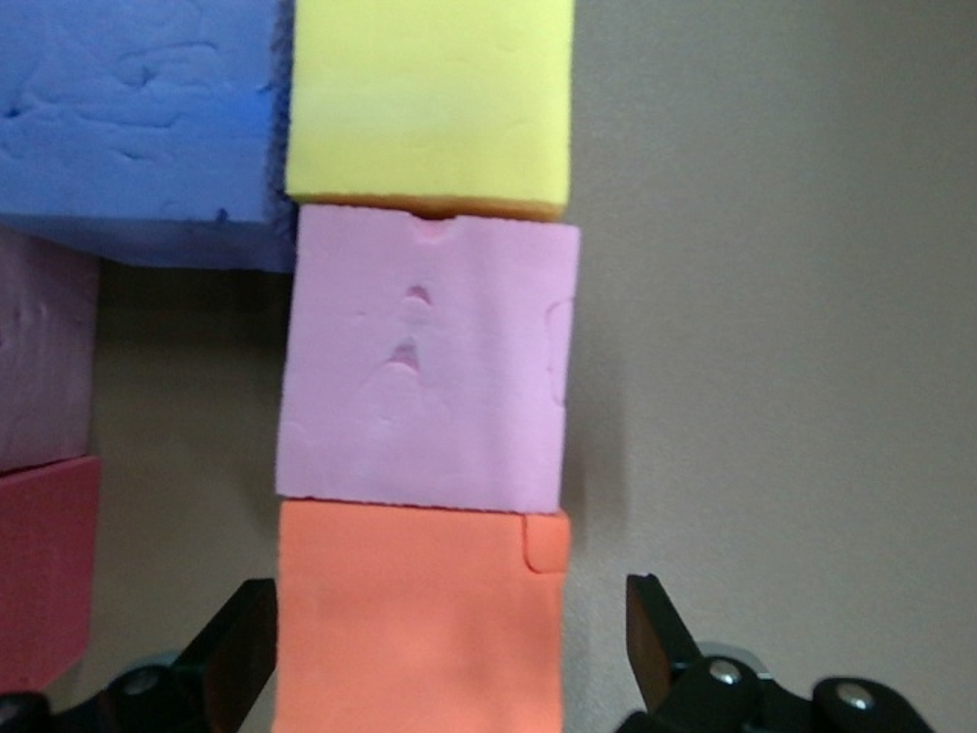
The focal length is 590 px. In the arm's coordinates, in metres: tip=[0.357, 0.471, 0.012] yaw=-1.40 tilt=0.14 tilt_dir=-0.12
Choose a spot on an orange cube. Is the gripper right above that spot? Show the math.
Orange cube: at (420, 619)
Where the gripper would land: (453, 583)
Error right in the picture ≈ -0.006 m
Error up in the picture ≈ 0.006 m, ignoring height (the point only appears below the landing spot because of the viewpoint)
Picture right, in the arm's axes = (cos(yaw), sin(yaw)) = (cos(-1.40), sin(-1.40)) = (0.170, -0.985)
Picture up, in the arm's axes = (-sin(yaw), cos(yaw)) = (0.985, 0.170)
Move = error right × picture right + error up × picture up = -0.006 × (0.170, -0.985) + 0.006 × (0.985, 0.170) = (0.005, 0.007) m
New position = tip + move = (0.357, 0.471) + (0.005, 0.007) = (0.362, 0.478) m
Length of the move = √(0.005² + 0.007²) = 0.009 m
Lined up (within 0.02 m)? 0.009 < 0.02, so yes
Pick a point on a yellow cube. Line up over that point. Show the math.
Yellow cube: at (431, 100)
Where the gripper would land: (453, 583)
Error right in the picture ≈ -0.003 m
Error up in the picture ≈ 0.115 m
Picture right, in the arm's axes = (cos(yaw), sin(yaw)) = (cos(-1.40), sin(-1.40)) = (0.170, -0.985)
Picture up, in the arm's axes = (-sin(yaw), cos(yaw)) = (0.985, 0.170)
Move = error right × picture right + error up × picture up = -0.003 × (0.170, -0.985) + 0.115 × (0.985, 0.170) = (0.113, 0.023) m
New position = tip + move = (0.357, 0.471) + (0.113, 0.023) = (0.470, 0.494) m
Length of the move = √(0.113² + 0.023²) = 0.115 m
Lined up before the move (within 0.02 m)? 0.115 ≥ 0.02, so no
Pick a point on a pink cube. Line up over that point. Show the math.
Pink cube: at (425, 365)
Where the gripper would land: (453, 583)
Error right in the picture ≈ -0.005 m
Error up in the picture ≈ 0.060 m
Picture right, in the arm's axes = (cos(yaw), sin(yaw)) = (cos(-1.40), sin(-1.40)) = (0.170, -0.985)
Picture up, in the arm's axes = (-sin(yaw), cos(yaw)) = (0.985, 0.170)
Move = error right × picture right + error up × picture up = -0.005 × (0.170, -0.985) + 0.060 × (0.985, 0.170) = (0.058, 0.015) m
New position = tip + move = (0.357, 0.471) + (0.058, 0.015) = (0.415, 0.486) m
Length of the move = √(0.058² + 0.015²) = 0.060 m
Lined up before the move (within 0.02 m)? 0.060 ≥ 0.02, so no
